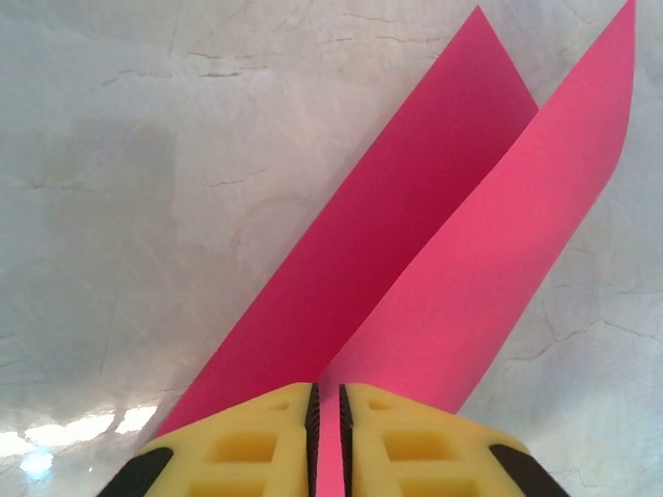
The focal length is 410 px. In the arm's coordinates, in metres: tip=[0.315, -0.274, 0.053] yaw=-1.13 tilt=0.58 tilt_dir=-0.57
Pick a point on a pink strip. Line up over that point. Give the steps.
Pink strip: pixel (470, 108)
Spot straight below the gripper: (275, 354)
Error right in the image: about 0.073 m
Error up in the image: about 0.076 m
Image right, in the arm's axes = (cos(yaw), sin(yaw)) = (cos(-1.13), sin(-1.13)) = (0.427, -0.904)
Image up, in the arm's axes = (-sin(yaw), cos(yaw)) = (0.904, 0.427)
Move = error right * image right + error up * image up = 0.073 * (0.427, -0.904) + 0.076 * (0.904, 0.427) = (0.100, -0.034) m
New position = tip + move = (0.315, -0.274) + (0.100, -0.034) = (0.415, -0.308) m
Length of the move = sqrt(0.100^2 + (-0.034)^2) = 0.106 m
Already lined up (within 0.02 m)? 0.106 >= 0.02, so no
